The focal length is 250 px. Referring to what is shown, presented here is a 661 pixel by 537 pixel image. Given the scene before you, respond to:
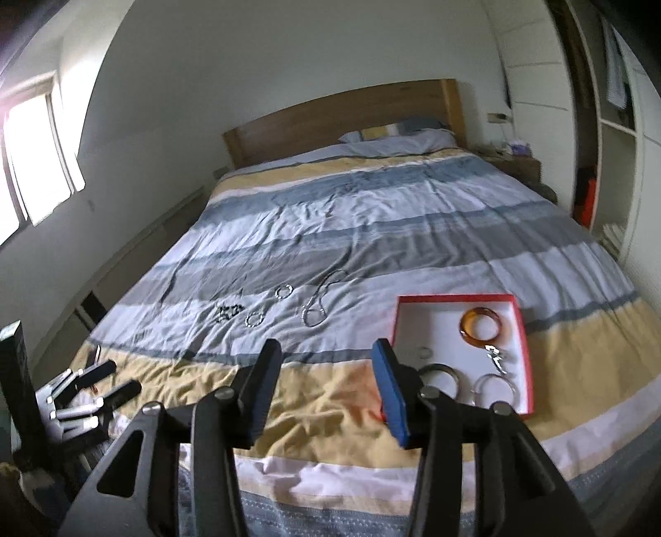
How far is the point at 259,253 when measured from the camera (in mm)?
767

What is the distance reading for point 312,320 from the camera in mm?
483

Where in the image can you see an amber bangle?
(481, 324)

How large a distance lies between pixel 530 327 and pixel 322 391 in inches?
13.93

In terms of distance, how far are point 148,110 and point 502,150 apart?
2.823 meters

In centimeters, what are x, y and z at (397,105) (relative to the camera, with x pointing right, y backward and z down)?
(49.9, -144.8, -121.8)

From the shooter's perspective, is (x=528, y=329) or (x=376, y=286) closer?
(x=528, y=329)

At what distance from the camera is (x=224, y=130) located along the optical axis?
1751mm

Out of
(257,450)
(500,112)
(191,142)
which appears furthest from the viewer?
(191,142)

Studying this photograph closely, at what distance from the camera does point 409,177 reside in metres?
1.019

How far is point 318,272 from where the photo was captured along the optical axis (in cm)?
60.1

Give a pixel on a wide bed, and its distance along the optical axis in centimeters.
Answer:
(372, 231), 69.6 centimeters

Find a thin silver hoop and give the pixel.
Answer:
(494, 384)

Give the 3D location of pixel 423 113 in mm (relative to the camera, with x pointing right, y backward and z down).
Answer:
(689, -1441, -1176)

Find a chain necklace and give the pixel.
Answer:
[317, 305]

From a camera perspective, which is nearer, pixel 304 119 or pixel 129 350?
pixel 129 350

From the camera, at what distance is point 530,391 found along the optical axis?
22.1cm

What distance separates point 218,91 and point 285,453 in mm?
2329

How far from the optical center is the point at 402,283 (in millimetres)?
492

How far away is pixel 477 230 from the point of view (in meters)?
0.561

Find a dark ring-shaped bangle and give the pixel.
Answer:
[440, 374]

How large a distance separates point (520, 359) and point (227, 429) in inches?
15.36

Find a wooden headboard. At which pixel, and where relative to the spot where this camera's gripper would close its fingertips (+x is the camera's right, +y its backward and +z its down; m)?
(343, 120), offset (0.119, -1.446, -1.171)
